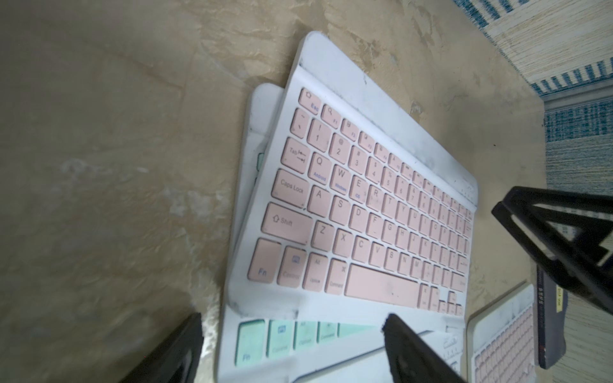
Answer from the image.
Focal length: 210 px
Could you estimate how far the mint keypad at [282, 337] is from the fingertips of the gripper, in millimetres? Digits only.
29
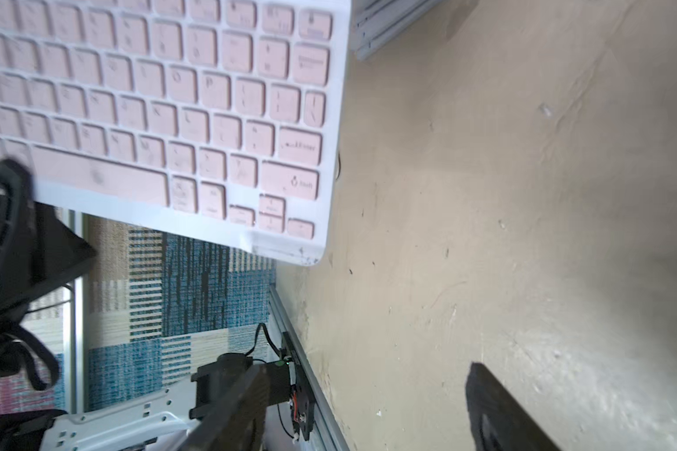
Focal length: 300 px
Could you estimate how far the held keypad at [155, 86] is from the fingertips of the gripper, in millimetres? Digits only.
164
